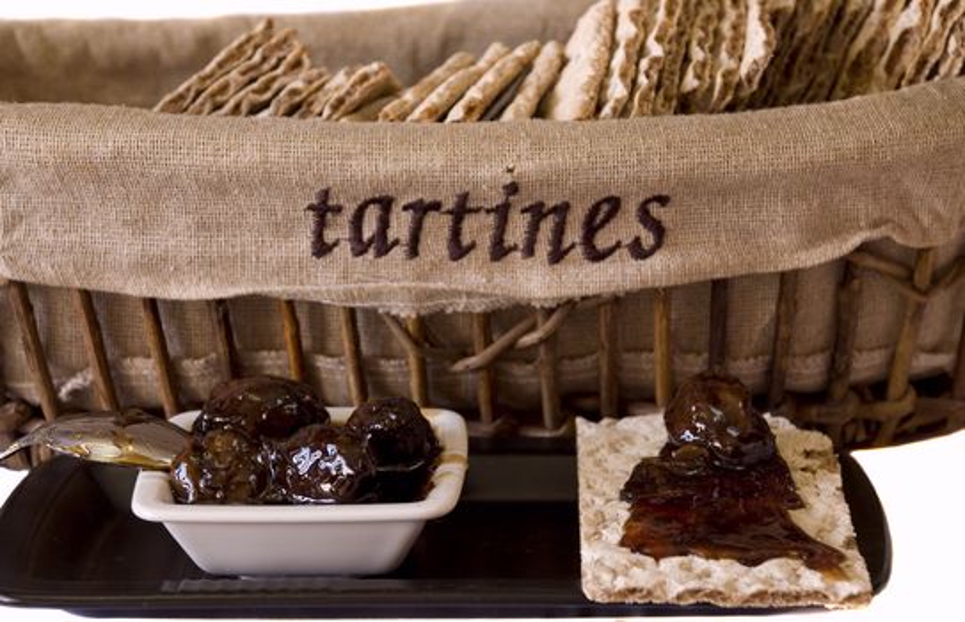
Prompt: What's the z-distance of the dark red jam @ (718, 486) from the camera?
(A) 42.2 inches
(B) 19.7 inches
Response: (B) 19.7 inches

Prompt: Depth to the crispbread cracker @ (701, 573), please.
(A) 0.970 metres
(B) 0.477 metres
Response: (B) 0.477 metres

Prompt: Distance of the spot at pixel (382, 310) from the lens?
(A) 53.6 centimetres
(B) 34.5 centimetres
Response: (A) 53.6 centimetres

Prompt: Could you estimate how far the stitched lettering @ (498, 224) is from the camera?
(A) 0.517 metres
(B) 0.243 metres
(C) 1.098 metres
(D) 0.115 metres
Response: (A) 0.517 metres

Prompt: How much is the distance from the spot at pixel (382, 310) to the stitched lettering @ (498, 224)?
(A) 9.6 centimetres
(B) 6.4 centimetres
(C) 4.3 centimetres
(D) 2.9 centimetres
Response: (C) 4.3 centimetres

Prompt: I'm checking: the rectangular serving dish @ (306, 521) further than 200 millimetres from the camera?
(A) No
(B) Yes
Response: (B) Yes

